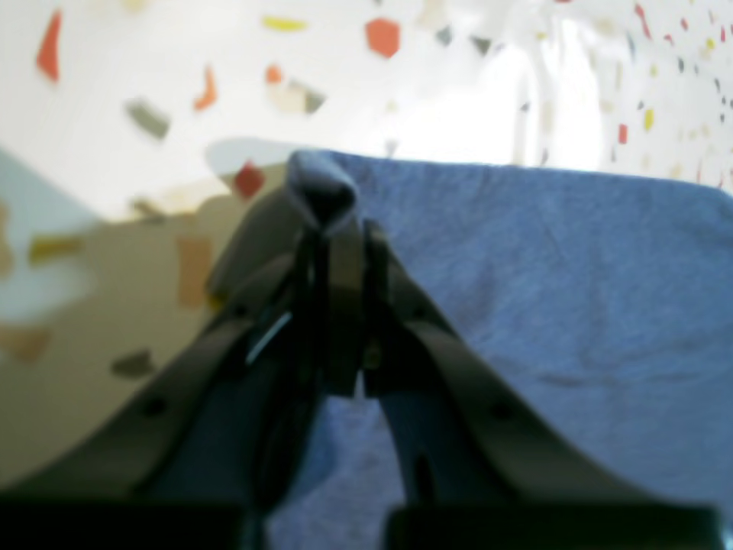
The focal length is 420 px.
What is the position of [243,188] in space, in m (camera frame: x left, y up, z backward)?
(0.034, 0.024, -0.112)

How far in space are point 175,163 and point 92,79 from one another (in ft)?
0.084

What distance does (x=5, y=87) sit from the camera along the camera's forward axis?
84 mm

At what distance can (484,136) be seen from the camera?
0.164 metres

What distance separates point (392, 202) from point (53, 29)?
9.9 centimetres

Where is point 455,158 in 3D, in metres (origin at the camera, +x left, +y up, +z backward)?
(-0.032, 0.043, -0.156)

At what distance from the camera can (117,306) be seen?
9.6 centimetres

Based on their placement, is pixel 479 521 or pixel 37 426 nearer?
pixel 479 521

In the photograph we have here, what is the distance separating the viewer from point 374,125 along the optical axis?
0.447 ft

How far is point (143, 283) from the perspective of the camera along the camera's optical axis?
9.9 centimetres

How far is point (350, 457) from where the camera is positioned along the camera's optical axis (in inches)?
4.97

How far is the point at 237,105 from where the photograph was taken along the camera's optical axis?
0.111m

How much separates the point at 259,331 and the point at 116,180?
0.054m

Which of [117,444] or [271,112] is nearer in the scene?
[117,444]

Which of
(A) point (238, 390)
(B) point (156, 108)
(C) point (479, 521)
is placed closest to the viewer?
(C) point (479, 521)

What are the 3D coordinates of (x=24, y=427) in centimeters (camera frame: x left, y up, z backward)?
(7.6, -3.4, -8.6)

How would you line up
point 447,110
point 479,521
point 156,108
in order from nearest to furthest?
1. point 479,521
2. point 156,108
3. point 447,110

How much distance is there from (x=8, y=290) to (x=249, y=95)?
0.076 m

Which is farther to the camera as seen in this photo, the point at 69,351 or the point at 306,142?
the point at 306,142

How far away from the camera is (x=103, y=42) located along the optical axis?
94mm

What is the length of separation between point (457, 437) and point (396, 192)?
0.305 feet

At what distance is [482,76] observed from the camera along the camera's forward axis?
16.3 cm

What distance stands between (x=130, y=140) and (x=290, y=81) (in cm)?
4.8
